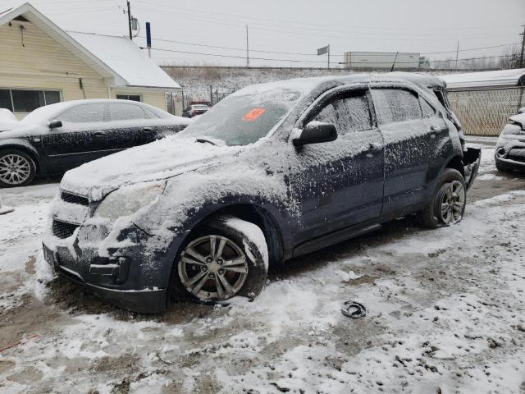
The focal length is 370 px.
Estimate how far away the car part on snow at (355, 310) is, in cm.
278.3
